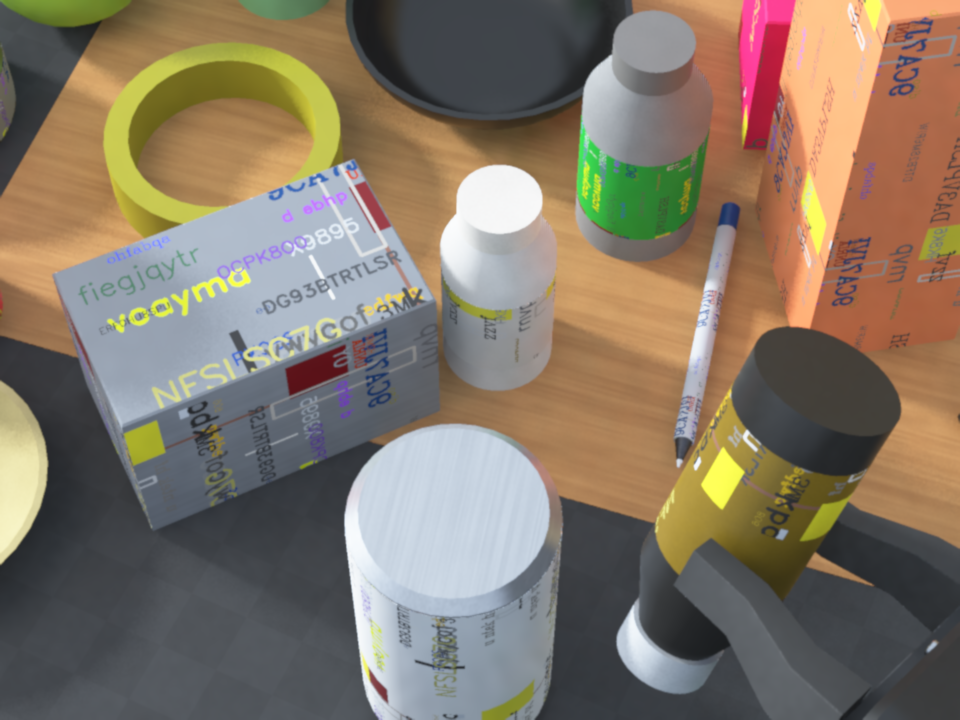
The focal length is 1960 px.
est. distance the can at pixel (x=455, y=575) to the surface at (x=585, y=170): 0.23 m.
depth reading for the bottle at pixel (x=758, y=490): 0.53 m.
depth at the surface at (x=585, y=170): 0.76 m.
range the box at pixel (x=254, y=341) to the bottle at pixel (x=758, y=490): 0.22 m.
greater camera distance (the can at pixel (x=455, y=575), the box at pixel (x=254, y=341)): The box.
sensor-to-surface at (x=650, y=220) distance: 0.77 m.
